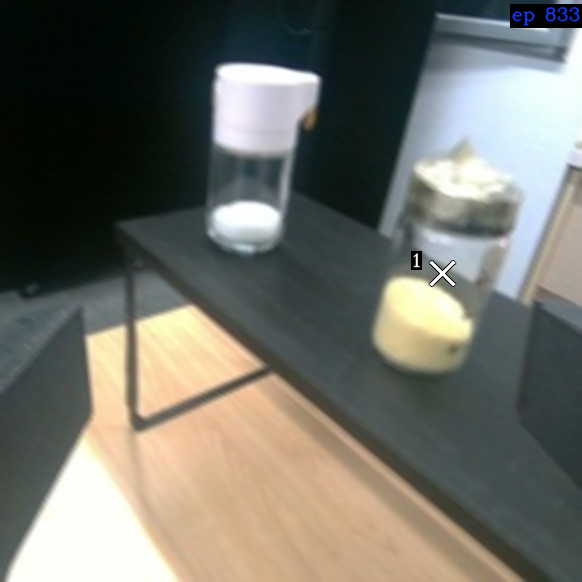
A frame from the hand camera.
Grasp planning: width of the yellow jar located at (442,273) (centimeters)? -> 5.5
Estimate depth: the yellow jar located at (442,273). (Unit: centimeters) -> 26.8
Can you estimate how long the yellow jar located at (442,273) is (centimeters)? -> 12.1
